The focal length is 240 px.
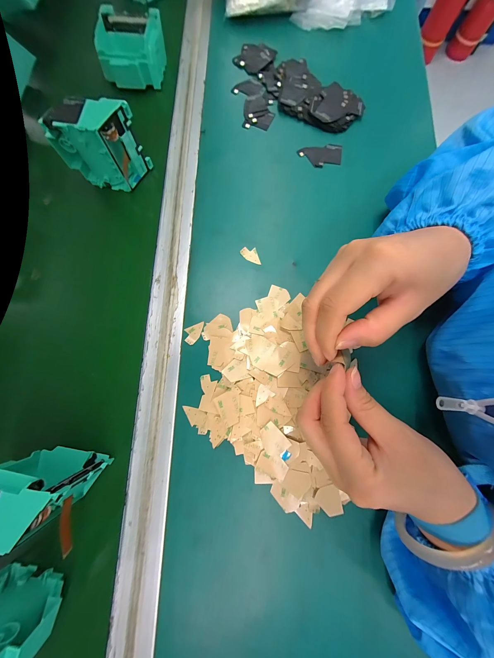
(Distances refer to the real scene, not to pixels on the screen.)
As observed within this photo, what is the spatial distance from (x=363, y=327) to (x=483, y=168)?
0.479 ft

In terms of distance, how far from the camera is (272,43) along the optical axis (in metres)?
0.328

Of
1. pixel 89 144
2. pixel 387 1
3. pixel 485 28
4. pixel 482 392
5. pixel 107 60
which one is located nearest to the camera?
pixel 482 392

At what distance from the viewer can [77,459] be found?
221 millimetres

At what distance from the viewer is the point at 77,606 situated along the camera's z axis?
228 millimetres

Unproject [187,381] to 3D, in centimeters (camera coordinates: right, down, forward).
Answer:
(-6.0, 5.3, 24.1)

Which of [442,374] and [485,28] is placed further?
[485,28]

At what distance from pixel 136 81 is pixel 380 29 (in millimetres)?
350

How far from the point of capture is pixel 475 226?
0.537ft

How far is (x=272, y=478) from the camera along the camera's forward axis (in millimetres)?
221

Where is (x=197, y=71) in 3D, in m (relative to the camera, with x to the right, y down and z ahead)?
(-0.066, -0.348, 0.321)

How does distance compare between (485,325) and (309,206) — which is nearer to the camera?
(485,325)

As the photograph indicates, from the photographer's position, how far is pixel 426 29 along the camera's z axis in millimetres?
1169

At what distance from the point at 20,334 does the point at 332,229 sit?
40.1 centimetres

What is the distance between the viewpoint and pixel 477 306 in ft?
0.610

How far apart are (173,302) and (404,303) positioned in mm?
208

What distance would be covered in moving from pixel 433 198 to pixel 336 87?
0.243 metres

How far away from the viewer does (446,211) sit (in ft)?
0.566

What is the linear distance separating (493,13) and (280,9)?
5.807ft

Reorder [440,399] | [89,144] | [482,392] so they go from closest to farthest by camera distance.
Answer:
[482,392]
[440,399]
[89,144]

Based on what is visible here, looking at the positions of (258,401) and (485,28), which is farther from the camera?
(485,28)

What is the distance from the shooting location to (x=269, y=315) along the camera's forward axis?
0.252 metres

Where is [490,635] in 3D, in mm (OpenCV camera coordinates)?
(143, 181, 140)
